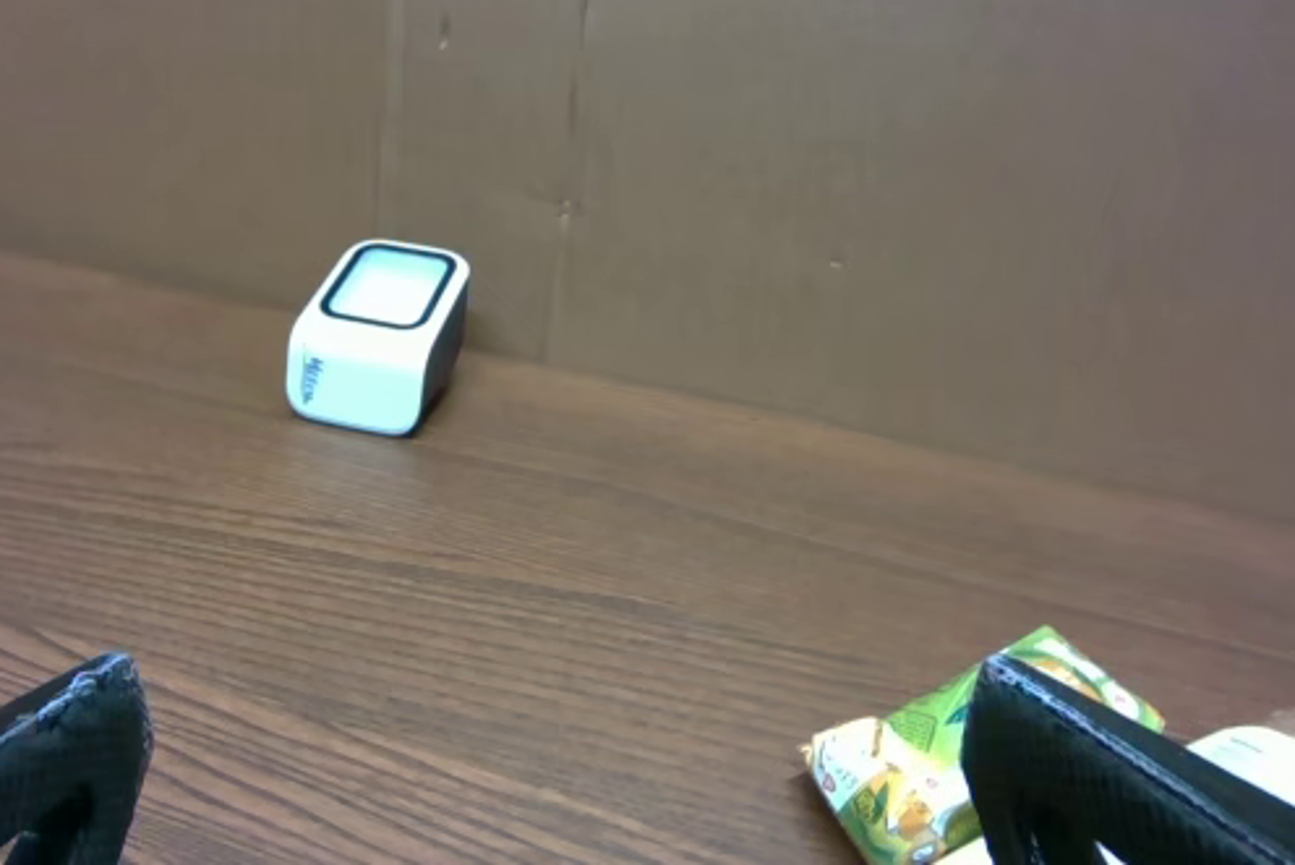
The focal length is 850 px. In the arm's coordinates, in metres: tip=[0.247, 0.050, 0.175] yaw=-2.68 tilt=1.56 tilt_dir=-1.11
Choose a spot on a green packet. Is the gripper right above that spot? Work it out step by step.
Green packet: pixel (881, 761)
Spot straight below the gripper: below the picture
Error right in the picture ≈ 0.128 m
Error up in the picture ≈ 0.132 m
Picture right, in the arm's axes = (cos(yaw), sin(yaw)) = (cos(-2.68), sin(-2.68)) = (-0.895, -0.445)
Picture up, in the arm's axes = (-sin(yaw), cos(yaw)) = (0.445, -0.895)
Move = error right * picture right + error up * picture up = 0.128 * (-0.895, -0.445) + 0.132 * (0.445, -0.895) = (-0.056, -0.175) m
Goal = tip + move = (0.247, 0.050) + (-0.056, -0.175) = (0.191, -0.125) m
Distance to move = sqrt((-0.056)^2 + (-0.175)^2) = 0.184 m
Lined up (within 0.02 m)? 0.184 >= 0.02, so no
